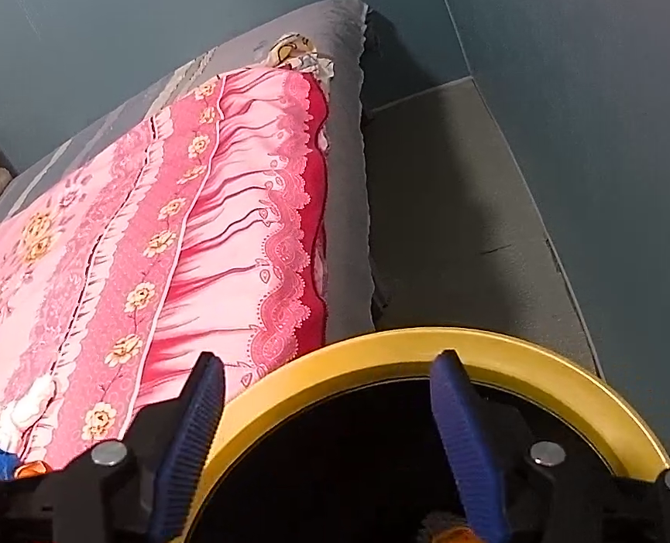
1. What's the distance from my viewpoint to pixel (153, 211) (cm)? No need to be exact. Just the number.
70
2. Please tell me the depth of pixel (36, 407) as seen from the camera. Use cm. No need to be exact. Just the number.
47
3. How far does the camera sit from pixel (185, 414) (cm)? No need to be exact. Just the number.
9
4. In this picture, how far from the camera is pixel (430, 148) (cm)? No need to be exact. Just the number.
140
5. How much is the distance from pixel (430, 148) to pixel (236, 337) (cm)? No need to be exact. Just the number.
113
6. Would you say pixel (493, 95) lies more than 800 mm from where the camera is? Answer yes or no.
yes
